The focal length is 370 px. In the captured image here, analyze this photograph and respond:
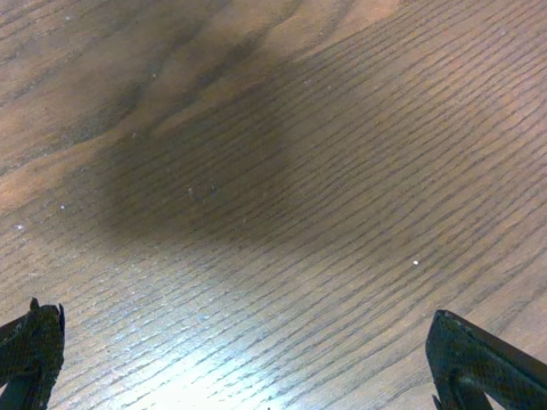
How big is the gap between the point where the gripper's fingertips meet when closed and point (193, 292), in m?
0.080

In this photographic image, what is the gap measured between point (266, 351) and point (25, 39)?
189mm

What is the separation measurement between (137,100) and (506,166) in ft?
0.610

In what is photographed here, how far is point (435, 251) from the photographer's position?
18.5 centimetres

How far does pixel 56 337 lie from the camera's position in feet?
0.292

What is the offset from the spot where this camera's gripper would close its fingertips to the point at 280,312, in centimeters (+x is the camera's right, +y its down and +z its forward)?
(1.1, 1.6, 7.9)

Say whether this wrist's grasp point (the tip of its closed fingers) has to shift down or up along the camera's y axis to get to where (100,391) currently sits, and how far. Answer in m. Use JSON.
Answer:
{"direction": "down", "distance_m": 0.050}

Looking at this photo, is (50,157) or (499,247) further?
(499,247)

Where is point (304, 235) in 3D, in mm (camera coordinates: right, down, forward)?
(14, 14, 178)

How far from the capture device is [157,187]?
0.171 meters

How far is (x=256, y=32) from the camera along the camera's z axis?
18.3 cm

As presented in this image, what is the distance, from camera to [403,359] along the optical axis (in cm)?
17.9

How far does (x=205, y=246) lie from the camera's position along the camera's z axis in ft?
0.563

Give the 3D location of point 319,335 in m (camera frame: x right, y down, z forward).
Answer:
(0.021, 0.061, 0.175)

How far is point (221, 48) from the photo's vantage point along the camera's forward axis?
0.592 ft

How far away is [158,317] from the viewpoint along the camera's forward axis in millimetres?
166

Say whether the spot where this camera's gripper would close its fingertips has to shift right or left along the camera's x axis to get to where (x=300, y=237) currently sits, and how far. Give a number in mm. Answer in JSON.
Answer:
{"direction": "right", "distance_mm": 20}

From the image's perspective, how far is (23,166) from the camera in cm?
16.4

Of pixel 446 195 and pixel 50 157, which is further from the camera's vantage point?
pixel 446 195

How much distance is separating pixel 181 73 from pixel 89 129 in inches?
2.04

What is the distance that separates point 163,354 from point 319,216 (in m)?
0.097

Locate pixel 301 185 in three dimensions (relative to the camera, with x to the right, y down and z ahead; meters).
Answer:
(0.013, -0.010, 0.180)

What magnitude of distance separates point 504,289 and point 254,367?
12.7cm

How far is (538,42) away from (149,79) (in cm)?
20.1
